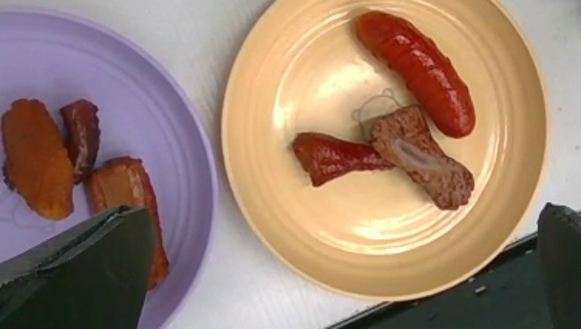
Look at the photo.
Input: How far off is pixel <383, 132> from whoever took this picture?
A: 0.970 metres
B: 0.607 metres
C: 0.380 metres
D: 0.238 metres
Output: C
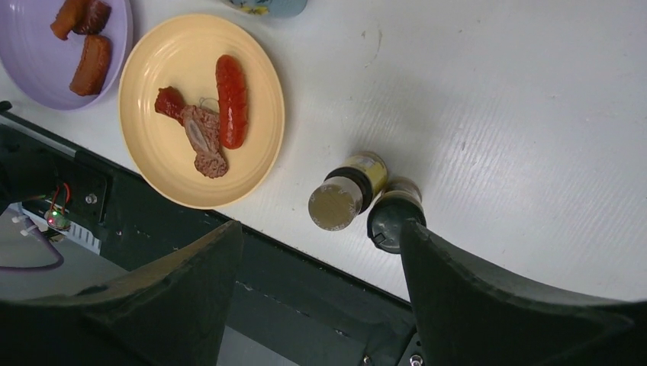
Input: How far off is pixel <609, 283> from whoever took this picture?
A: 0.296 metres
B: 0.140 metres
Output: A
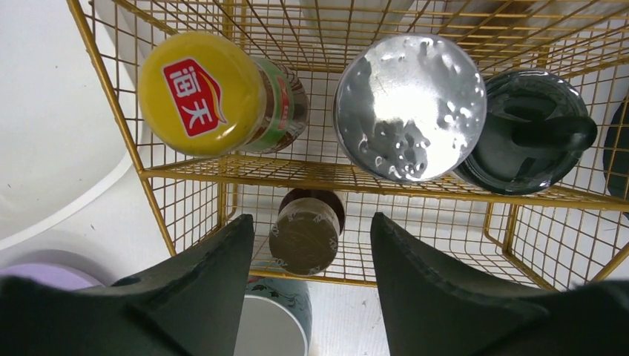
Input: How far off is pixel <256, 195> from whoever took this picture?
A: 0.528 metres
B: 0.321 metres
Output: B
